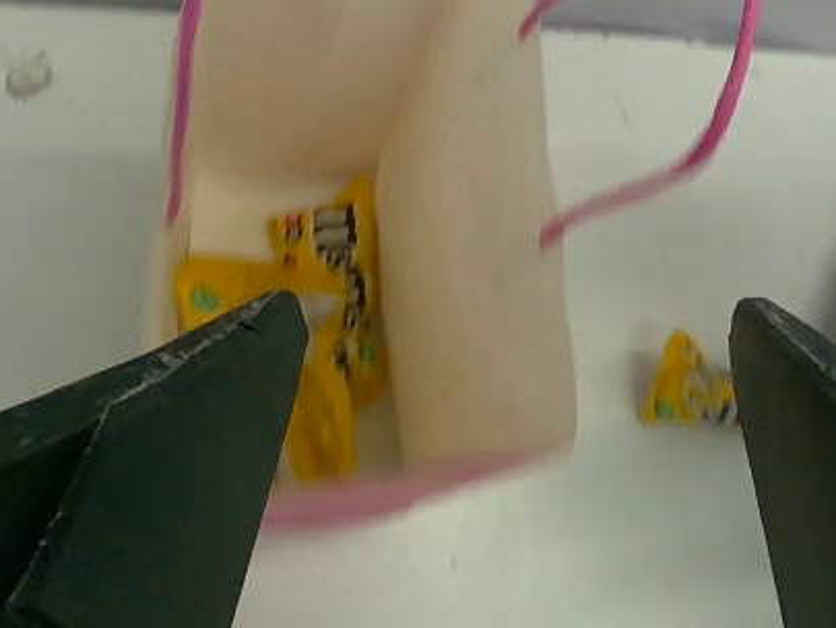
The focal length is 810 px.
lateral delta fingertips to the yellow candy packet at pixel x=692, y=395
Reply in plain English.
Estimate: 9.6 cm to the right.

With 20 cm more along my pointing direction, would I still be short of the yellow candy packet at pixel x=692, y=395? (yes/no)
No.

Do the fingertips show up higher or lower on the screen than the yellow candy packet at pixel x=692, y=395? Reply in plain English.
In the image, the fingertips appear higher than the yellow candy packet at pixel x=692, y=395.

